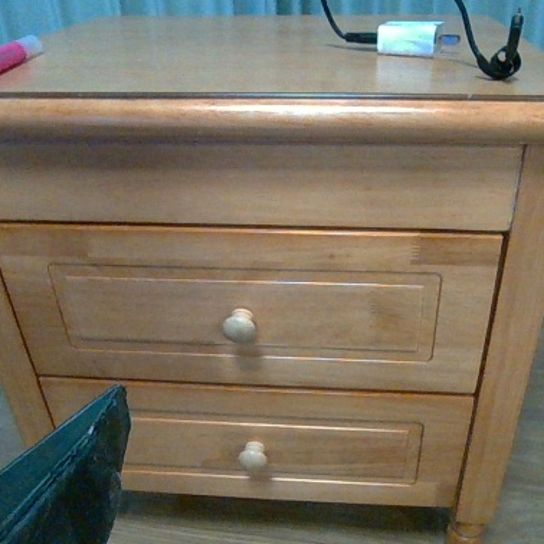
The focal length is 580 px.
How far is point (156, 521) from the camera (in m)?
0.656
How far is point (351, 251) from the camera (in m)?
0.404
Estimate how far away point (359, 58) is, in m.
0.444
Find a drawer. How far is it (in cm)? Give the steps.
Position in the image: (353, 308)
Endpoints: (11, 302), (489, 314)
Apparent span = sqrt((489 - 11)^2 + (314 - 302)^2) = 478 px
Real span ≈ 36.8 cm
Distance from the camera = focal length * real span / apparent span = 580 * 36.8 / 478 = 44.7 cm
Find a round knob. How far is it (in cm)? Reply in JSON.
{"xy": [238, 325], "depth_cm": 42.2}
